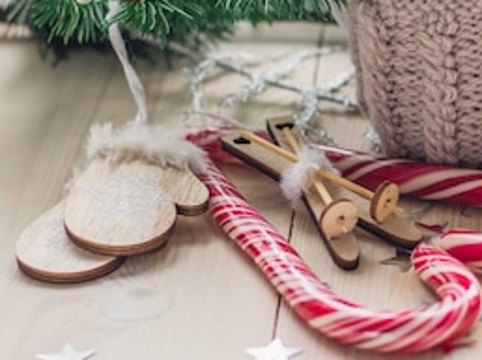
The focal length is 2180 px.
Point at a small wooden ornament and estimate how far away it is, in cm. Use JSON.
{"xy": [331, 180], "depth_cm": 72.4}
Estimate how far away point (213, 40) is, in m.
0.840
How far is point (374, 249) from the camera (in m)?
0.710
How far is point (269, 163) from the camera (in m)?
0.739
